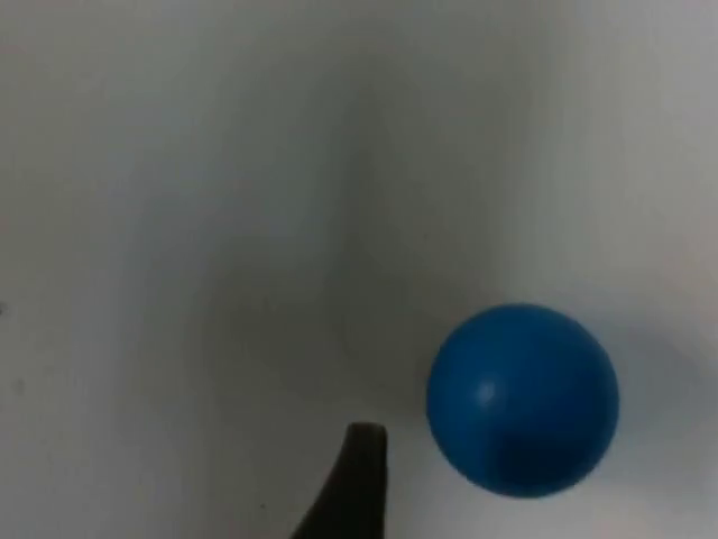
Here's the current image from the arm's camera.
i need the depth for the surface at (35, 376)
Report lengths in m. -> About 0.186 m from the camera.
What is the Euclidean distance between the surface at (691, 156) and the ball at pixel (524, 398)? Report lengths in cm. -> It's about 8.2 cm.
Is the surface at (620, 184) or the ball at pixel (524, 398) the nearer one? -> The ball at pixel (524, 398) is nearer.
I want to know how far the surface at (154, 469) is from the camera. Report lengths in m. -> I'd say 0.188 m.
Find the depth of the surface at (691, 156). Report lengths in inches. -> 7.0 in from the camera.
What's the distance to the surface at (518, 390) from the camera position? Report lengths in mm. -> The depth is 149 mm.
